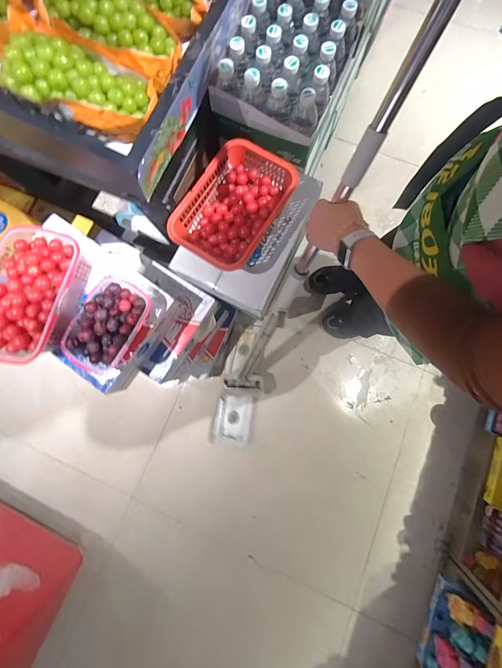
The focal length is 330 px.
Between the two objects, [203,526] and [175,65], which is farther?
[203,526]

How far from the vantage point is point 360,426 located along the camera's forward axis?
4.205 ft

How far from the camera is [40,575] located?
1023 millimetres

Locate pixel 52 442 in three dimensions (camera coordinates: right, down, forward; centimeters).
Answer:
(-68.6, 34.5, 126.5)

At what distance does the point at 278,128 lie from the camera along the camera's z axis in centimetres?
70.2

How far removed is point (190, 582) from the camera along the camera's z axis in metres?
1.19

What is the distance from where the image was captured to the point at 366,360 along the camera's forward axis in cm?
125.6

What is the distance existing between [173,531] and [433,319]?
1164mm

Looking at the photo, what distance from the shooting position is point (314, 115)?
2.274ft

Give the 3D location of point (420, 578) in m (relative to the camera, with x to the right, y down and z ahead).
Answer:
(0.554, 0.757, 1.229)

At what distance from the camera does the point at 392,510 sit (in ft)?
4.07

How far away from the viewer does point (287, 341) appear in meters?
1.28

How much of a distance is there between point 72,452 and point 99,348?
27.03 inches

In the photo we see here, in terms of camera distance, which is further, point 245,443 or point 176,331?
point 245,443

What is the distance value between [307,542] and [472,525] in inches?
20.09

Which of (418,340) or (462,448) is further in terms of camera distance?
(462,448)

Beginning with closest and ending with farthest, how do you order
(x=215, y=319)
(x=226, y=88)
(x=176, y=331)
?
(x=226, y=88) → (x=176, y=331) → (x=215, y=319)

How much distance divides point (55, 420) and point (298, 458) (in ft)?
2.85

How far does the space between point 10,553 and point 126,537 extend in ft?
1.05

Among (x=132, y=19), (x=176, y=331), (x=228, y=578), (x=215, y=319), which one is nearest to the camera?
(x=132, y=19)

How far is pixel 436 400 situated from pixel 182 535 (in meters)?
0.97

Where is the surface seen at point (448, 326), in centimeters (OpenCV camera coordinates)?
(20.3, -1.4, 33.7)

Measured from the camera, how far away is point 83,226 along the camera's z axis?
1.02 m
